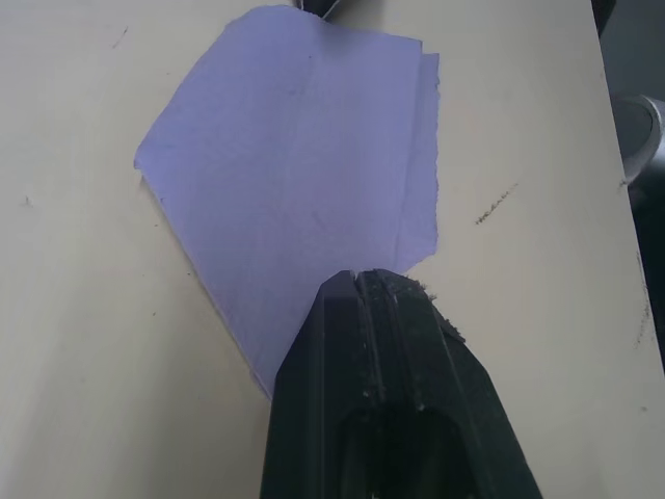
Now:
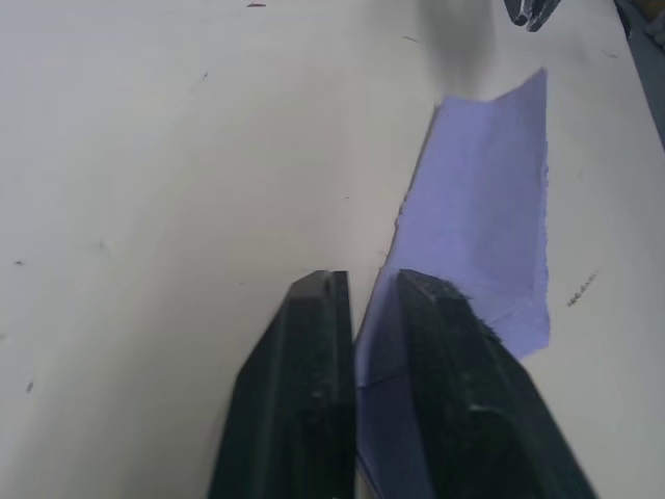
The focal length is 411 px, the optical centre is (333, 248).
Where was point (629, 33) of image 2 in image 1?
out of view
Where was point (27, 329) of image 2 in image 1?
[8, 324]
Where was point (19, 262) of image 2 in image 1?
out of view
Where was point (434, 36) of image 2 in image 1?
out of view
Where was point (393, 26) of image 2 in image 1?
out of view
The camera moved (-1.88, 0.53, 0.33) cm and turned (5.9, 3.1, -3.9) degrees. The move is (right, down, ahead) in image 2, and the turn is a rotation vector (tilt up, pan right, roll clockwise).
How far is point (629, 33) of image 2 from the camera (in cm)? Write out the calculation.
In image 1: out of view, so can't triangulate
Estimated depth ≈ 19.5 cm
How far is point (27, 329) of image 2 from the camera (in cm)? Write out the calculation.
In image 1: (8, 324)
Lens distortion: small
Without the rotation = (8, 324) rotated by (-5.9, -3.1, 3.9) degrees = (-44, 349)
Disparity in x = -44 - 27 = -71 px
Pixels from centre = -44 - 333 = -377 px
Depth = (focal length * move right - pixels from centre * move ahead) / disparity = (411 * (-1.88) - (-377) * 0.33) / (-71) = (-772.68 - (-124.41)) / (-71) = -648.27 / (-71) = 9.1 cm
